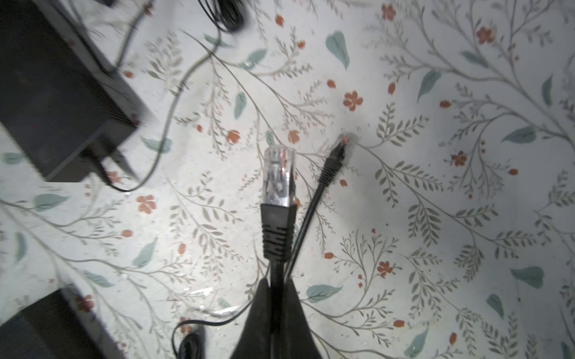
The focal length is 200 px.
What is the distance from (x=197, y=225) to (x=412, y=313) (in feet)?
0.672

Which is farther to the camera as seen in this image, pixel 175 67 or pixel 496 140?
pixel 496 140

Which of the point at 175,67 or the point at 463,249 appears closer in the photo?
the point at 175,67

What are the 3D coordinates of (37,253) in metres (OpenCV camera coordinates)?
(-0.217, 0.060, 0.165)

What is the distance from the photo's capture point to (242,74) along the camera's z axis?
0.175 metres

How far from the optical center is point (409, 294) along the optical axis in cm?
18.8

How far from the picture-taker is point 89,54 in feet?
0.542

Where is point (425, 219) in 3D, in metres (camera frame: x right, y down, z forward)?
(0.123, 0.034, 0.188)

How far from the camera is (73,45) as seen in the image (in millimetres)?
164

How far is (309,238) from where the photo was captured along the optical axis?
0.181 metres

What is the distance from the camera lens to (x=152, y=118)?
170mm

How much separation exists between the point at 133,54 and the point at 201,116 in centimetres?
7.8

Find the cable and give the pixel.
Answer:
[277,273]

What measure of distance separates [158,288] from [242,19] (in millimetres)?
230

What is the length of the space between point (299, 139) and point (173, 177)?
0.115 metres

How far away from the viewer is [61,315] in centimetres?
15.9

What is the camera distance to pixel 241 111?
0.575ft

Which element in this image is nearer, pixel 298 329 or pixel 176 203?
pixel 298 329
